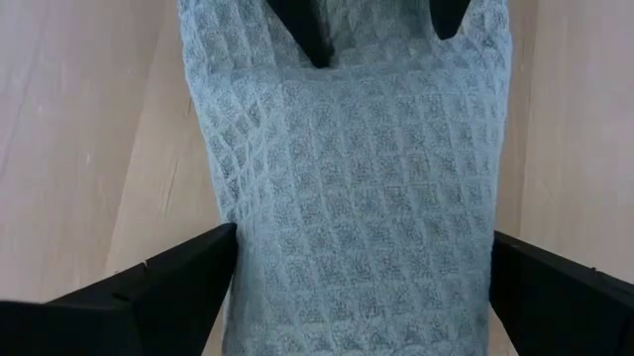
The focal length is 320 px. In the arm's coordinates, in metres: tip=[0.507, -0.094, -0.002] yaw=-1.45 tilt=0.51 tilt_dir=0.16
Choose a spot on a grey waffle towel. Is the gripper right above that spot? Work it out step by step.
Grey waffle towel: at (353, 146)
Where the gripper would land: (349, 237)
Gap right in the picture: about 0.000 m
Gap up in the picture: about 0.026 m
Picture right, in the arm's axes = (cos(yaw), sin(yaw)) = (cos(-1.45), sin(-1.45)) = (0.121, -0.993)
Picture up, in the arm's axes = (-sin(yaw), cos(yaw)) = (0.993, 0.121)
Move = gap right * picture right + gap up * picture up = 0.000 * (0.121, -0.993) + 0.026 * (0.993, 0.121) = (0.026, 0.003) m
New position = tip + move = (0.507, -0.094) + (0.026, 0.003) = (0.533, -0.091) m
Length of the move = sqrt(0.026^2 + 0.003^2) = 0.026 m
Lined up (within 0.02 m)? 0.026 >= 0.02, so no
